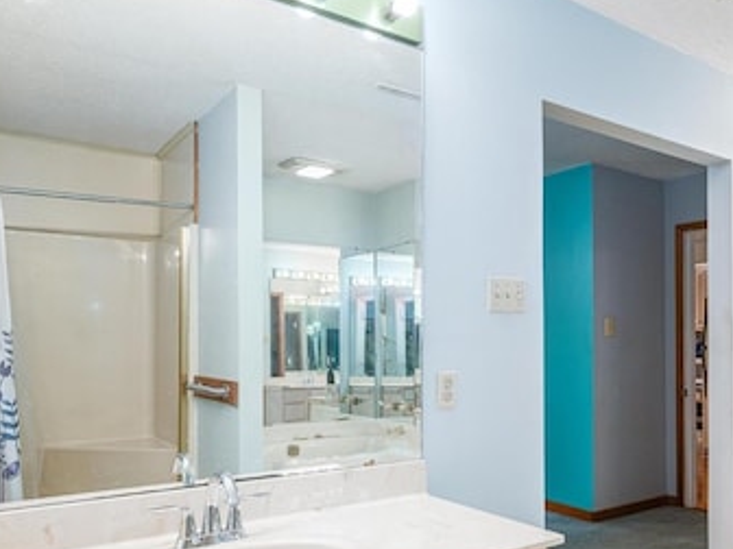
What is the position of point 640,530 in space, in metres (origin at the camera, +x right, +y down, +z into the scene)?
(1.76, 1.64, 4.00)

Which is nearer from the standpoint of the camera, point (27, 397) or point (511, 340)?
point (27, 397)

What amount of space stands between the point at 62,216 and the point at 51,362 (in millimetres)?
320

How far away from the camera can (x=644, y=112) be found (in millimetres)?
2655

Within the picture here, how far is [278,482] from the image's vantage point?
67.6 inches

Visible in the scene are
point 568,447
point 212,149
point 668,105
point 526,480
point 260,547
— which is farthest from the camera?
point 568,447

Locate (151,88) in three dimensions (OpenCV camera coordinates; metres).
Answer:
(-0.49, -0.43, 1.74)

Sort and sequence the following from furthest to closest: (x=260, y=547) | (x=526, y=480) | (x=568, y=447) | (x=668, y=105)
(x=568, y=447)
(x=668, y=105)
(x=526, y=480)
(x=260, y=547)

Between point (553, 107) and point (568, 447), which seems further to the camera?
point (568, 447)

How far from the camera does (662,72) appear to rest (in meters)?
2.75

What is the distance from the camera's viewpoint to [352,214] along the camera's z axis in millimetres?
2001

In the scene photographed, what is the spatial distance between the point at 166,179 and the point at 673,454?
435 cm

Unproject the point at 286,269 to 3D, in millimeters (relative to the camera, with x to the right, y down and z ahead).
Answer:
(-203, -9, 1881)

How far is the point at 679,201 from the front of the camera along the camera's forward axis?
191 inches

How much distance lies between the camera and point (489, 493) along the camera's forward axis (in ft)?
6.75

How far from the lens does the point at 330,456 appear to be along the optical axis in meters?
1.85

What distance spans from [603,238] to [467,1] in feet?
9.14

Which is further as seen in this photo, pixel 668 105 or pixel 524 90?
pixel 668 105

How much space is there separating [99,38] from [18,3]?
0.51ft

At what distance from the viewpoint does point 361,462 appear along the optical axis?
187 centimetres

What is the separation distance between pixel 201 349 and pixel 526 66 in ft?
4.68

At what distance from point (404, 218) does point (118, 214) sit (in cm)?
77

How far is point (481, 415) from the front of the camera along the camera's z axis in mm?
2075
